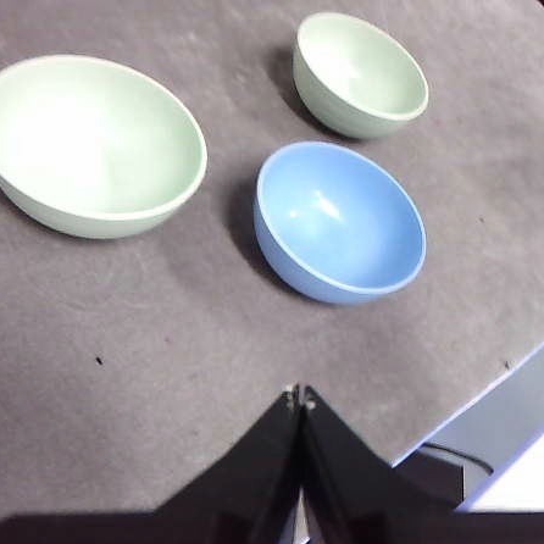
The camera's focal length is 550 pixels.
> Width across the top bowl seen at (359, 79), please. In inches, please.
Approx. 5 inches.
